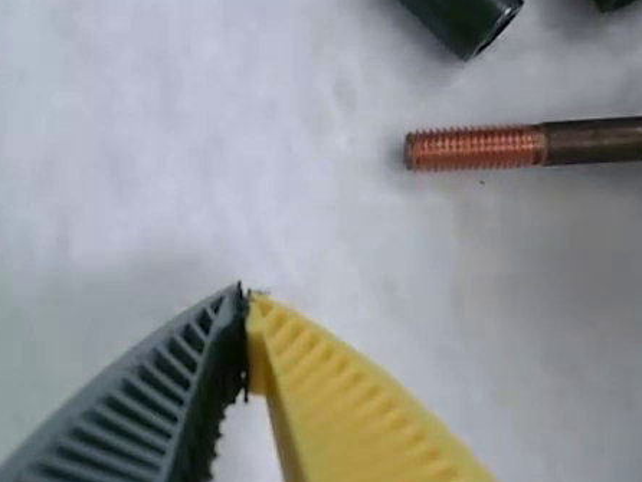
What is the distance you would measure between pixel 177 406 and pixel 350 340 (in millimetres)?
50

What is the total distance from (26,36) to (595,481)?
0.511 feet

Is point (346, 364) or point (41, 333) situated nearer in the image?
point (346, 364)

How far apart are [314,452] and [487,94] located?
90mm

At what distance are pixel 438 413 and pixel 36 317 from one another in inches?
3.45

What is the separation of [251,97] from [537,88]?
64 millimetres

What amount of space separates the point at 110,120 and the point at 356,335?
0.237ft

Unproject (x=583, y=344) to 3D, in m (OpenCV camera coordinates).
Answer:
(0.055, 0.022, 0.143)

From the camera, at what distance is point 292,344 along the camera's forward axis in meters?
0.115

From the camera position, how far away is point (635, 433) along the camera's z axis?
143 millimetres

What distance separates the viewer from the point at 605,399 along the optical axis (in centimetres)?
14.3

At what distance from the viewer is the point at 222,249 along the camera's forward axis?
141mm

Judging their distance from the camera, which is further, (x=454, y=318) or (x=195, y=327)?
(x=454, y=318)

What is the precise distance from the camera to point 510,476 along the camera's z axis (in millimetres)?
141

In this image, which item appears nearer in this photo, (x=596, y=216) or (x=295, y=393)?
(x=295, y=393)

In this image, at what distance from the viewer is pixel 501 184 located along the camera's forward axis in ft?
0.475

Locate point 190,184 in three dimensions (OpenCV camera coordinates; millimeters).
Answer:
(-29, -12, 142)

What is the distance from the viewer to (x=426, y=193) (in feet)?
0.472

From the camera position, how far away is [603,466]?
0.142m

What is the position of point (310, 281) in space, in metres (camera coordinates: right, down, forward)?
(-0.002, 0.009, 0.141)

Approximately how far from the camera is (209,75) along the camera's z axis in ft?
0.471
